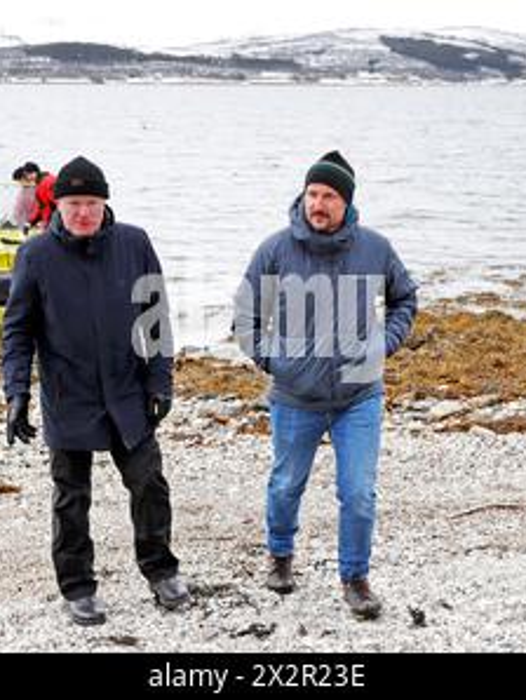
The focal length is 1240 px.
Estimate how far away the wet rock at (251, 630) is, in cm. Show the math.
Opposite edges: (231, 632), (274, 631)
True size ≈ 21.5 cm
Size in pixels = √((274 - 231)² + (632 - 631)²) = 43 px
Depth = focal length × true size / size in pixels = 1240 × 21.5 / 43 = 620.0 cm
